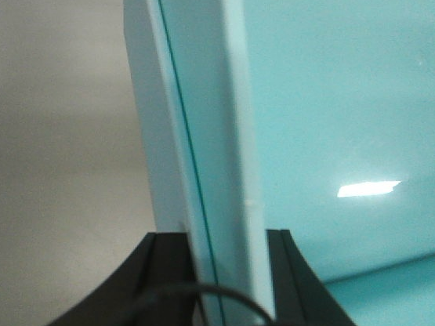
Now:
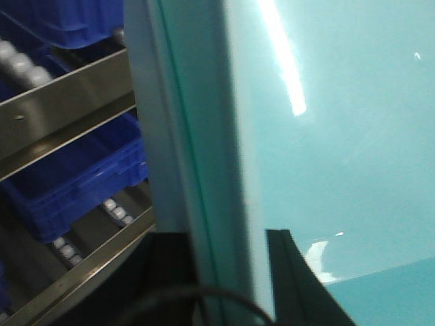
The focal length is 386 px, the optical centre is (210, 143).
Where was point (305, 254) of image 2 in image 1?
[305, 253]
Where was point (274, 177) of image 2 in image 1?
[274, 176]
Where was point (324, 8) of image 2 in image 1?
[322, 8]
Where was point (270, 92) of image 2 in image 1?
[269, 92]
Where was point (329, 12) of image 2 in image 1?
[328, 12]
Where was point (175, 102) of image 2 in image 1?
[175, 101]
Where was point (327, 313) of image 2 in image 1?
on the gripper
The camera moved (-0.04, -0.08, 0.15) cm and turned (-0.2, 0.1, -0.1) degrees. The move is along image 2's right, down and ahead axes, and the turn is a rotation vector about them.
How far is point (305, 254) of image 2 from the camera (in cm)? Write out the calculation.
Same point in image 1: (305, 253)
Lens distortion: small
Without the rotation = (305, 253) rotated by (0.2, -0.1, 0.1) degrees = (304, 252)
Disparity in y = 252 - 254 = -2 px, too small to triangulate
Depth by eye ≈ 18.7 cm
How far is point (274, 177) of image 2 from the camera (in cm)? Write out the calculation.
Same point in image 1: (274, 176)
Lens distortion: small
Without the rotation = (274, 176) rotated by (0.2, -0.1, 0.1) degrees = (273, 175)
Disparity in y = 175 - 177 = -2 px, too small to triangulate
Depth by eye ≈ 17.3 cm
